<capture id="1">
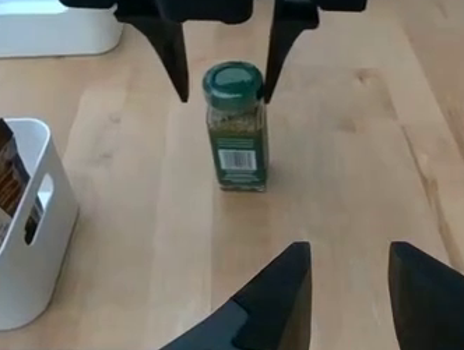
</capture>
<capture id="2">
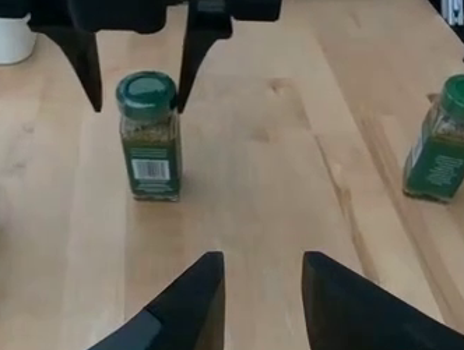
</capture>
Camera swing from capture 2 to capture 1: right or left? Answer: left
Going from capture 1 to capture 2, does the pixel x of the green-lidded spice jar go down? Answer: yes
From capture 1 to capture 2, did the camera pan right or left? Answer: right
